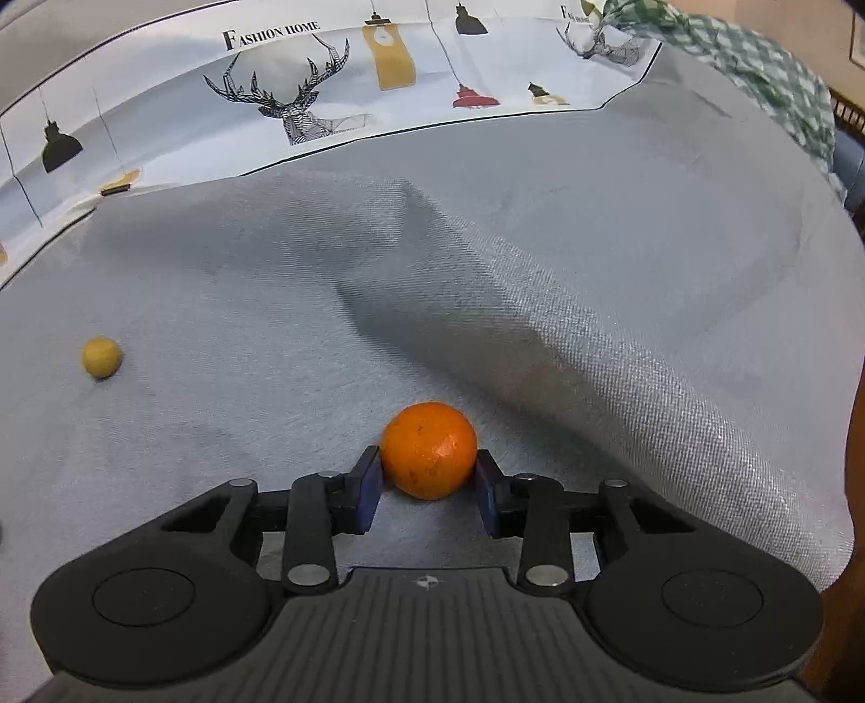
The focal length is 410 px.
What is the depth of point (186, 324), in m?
0.211
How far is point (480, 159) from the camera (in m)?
0.361
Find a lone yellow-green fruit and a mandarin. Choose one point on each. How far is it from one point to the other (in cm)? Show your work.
Lone yellow-green fruit: pixel (101, 357), depth ≈ 18.5 cm
Mandarin: pixel (428, 450), depth ≈ 12.8 cm
Offset in the image plane ≈ 20.0 cm
Depth offset = 18.5 − 12.8 = 5.7 cm
Distance = √(offset in the image plane² + depth offset²) = √(20.0² + 5.7²) = 20.8 cm
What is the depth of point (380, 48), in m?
0.423
